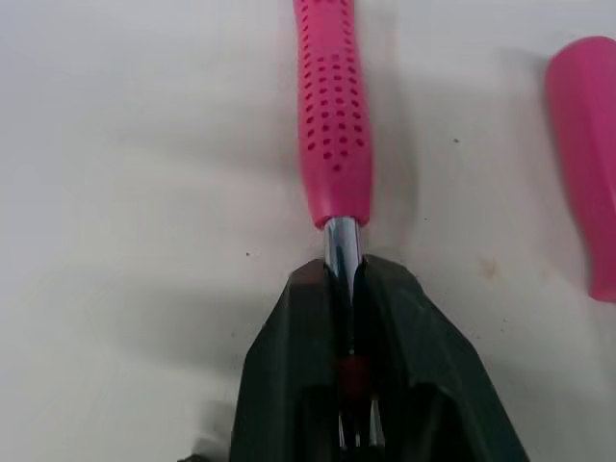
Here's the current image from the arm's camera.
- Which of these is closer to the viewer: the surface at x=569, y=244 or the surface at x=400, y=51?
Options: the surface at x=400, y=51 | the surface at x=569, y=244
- the surface at x=569, y=244
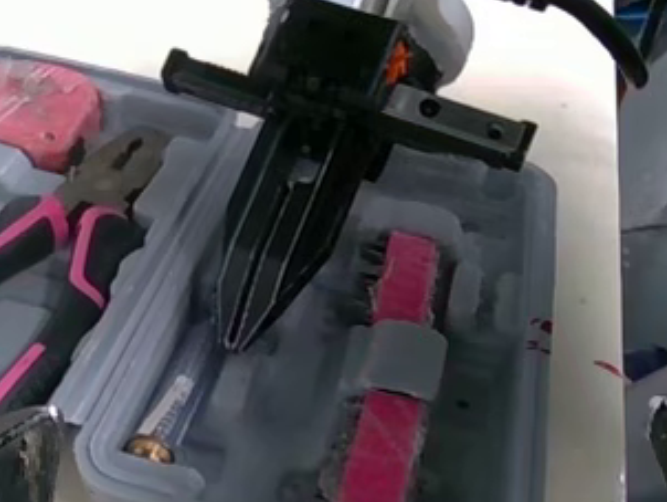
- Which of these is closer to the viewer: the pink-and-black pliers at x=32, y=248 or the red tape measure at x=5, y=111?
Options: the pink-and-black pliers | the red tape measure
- the pink-and-black pliers
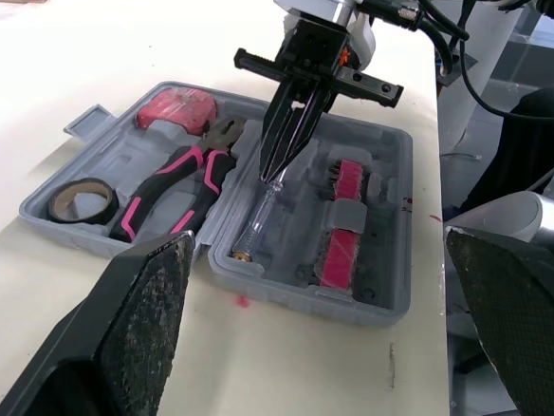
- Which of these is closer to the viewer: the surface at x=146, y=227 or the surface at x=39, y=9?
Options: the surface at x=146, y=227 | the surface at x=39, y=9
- the surface at x=146, y=227
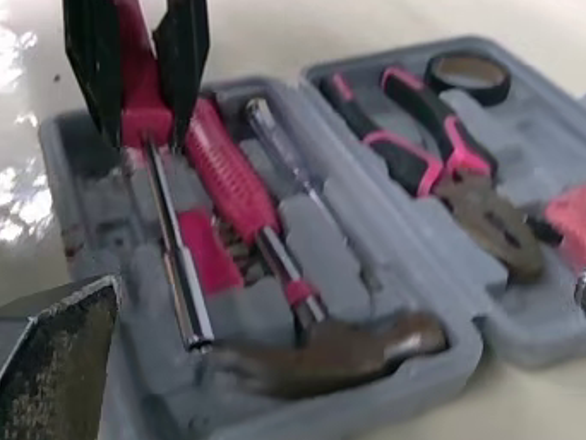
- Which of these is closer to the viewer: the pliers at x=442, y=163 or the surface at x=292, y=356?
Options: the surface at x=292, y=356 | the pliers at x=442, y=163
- the surface at x=292, y=356
